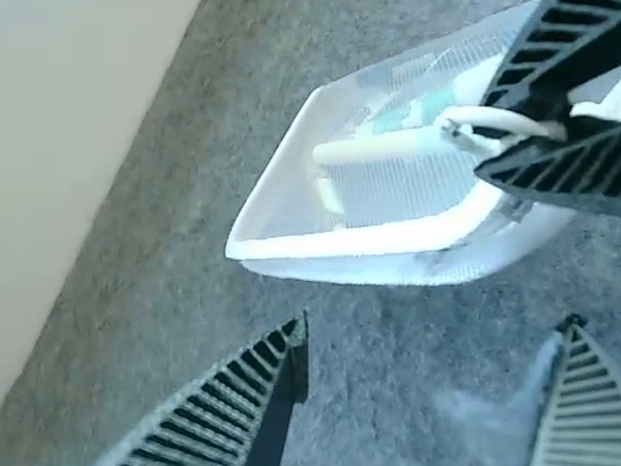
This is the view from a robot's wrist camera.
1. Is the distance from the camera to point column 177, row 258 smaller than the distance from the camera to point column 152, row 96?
yep
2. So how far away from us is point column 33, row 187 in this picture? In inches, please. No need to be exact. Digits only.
18
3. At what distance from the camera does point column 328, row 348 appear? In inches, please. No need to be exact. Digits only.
12
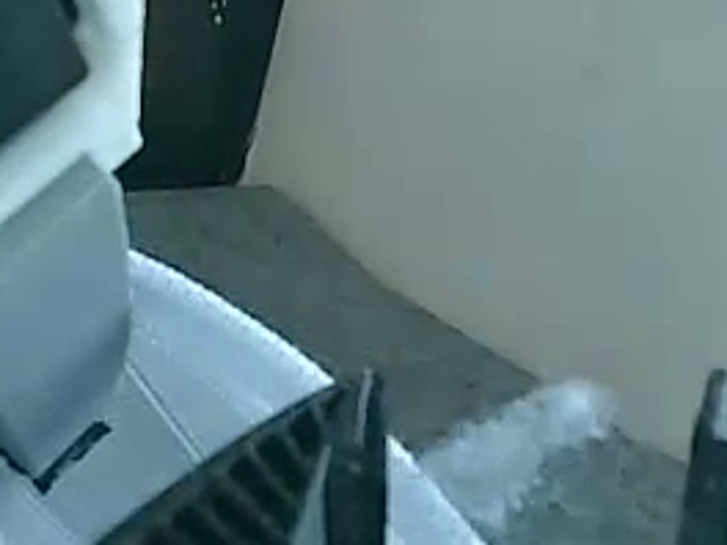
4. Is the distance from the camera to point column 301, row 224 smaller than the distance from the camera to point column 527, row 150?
nope
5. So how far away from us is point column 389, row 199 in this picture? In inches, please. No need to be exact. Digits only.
27
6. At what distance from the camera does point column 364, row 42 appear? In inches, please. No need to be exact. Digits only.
27
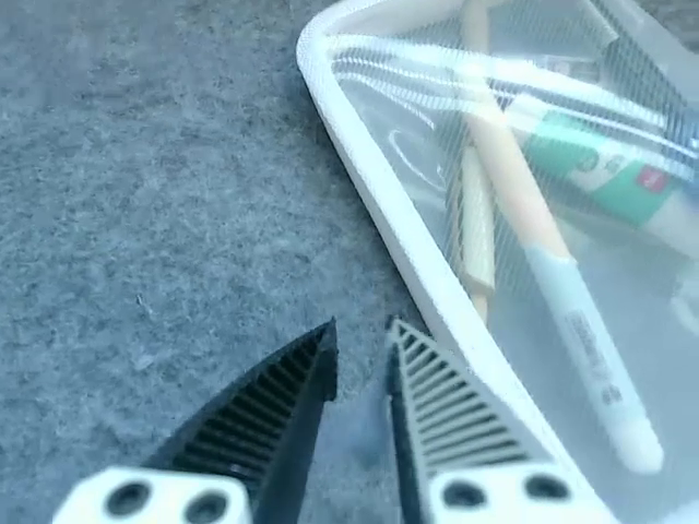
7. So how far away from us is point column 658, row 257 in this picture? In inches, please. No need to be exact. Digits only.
7
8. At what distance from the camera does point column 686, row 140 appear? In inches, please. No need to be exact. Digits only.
8
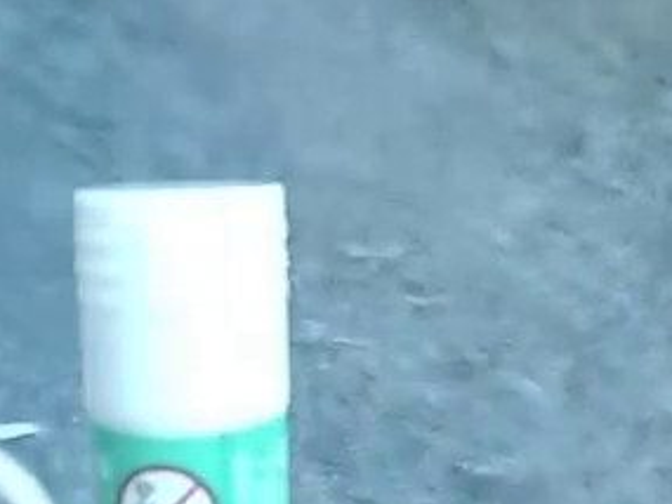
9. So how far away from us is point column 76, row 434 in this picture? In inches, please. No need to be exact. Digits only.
8
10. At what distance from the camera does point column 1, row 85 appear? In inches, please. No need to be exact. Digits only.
8
